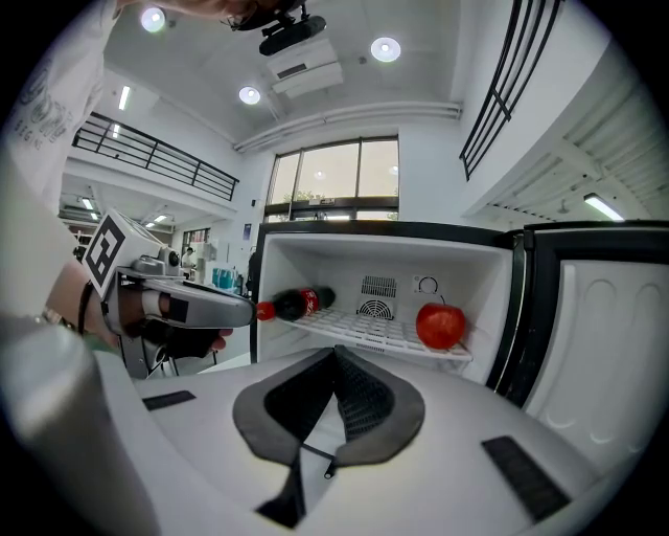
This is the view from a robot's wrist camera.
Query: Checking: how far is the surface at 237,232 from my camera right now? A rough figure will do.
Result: about 402 centimetres
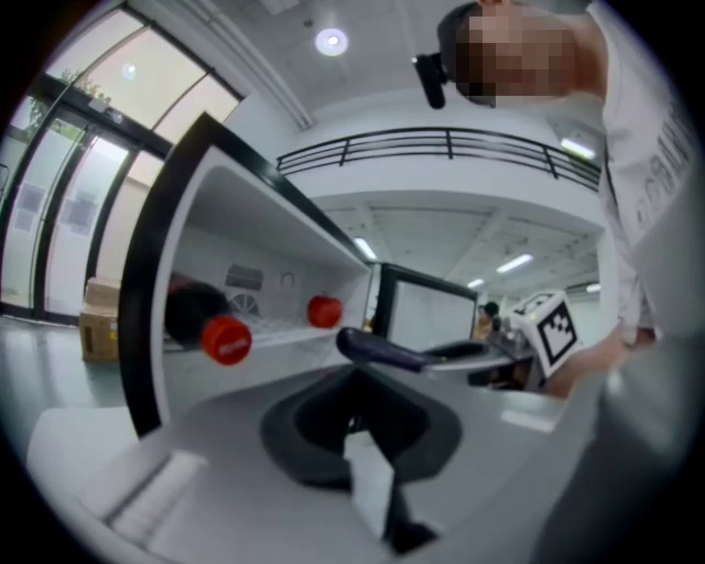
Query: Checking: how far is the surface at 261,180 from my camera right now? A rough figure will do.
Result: about 12 centimetres
